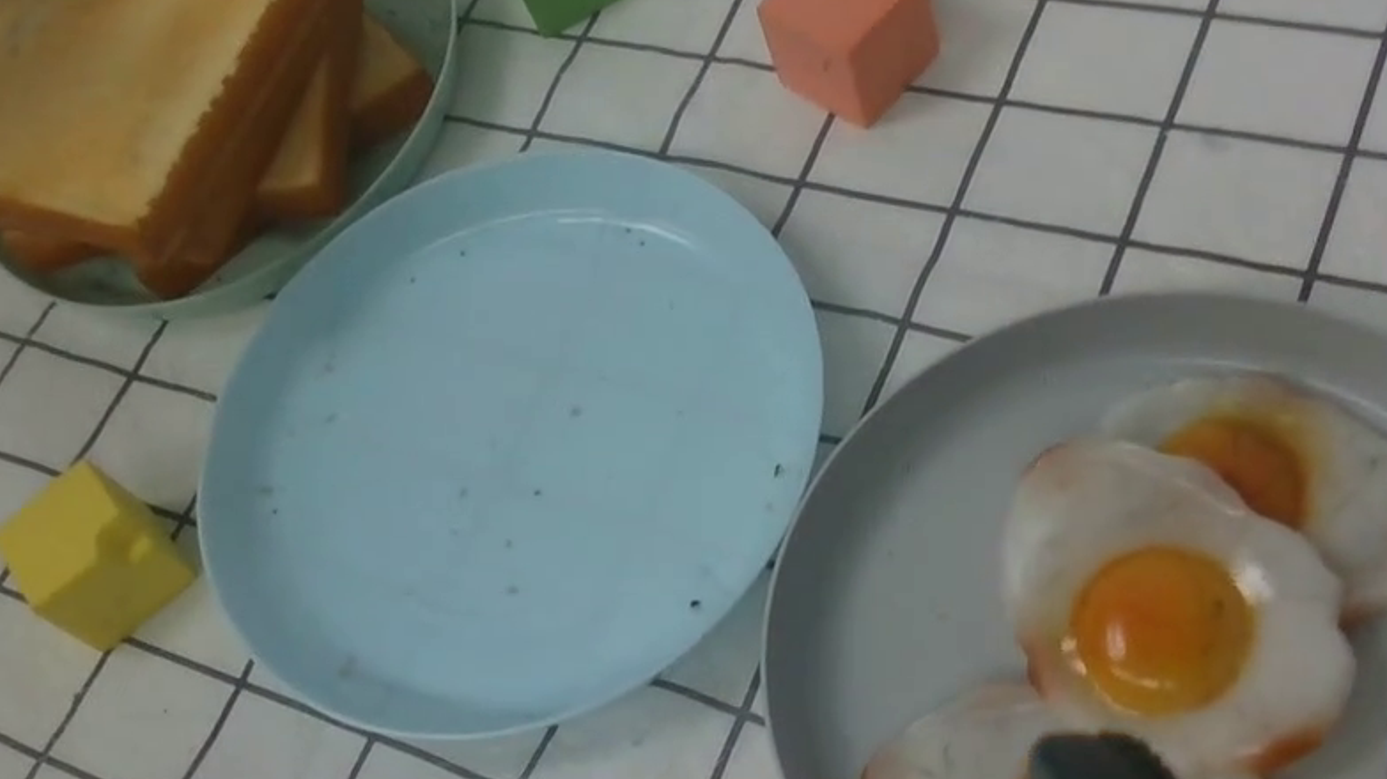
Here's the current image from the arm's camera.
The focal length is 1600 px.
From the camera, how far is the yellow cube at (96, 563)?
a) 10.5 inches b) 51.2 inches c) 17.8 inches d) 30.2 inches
c) 17.8 inches
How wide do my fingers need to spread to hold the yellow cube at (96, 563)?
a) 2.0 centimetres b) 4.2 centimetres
b) 4.2 centimetres
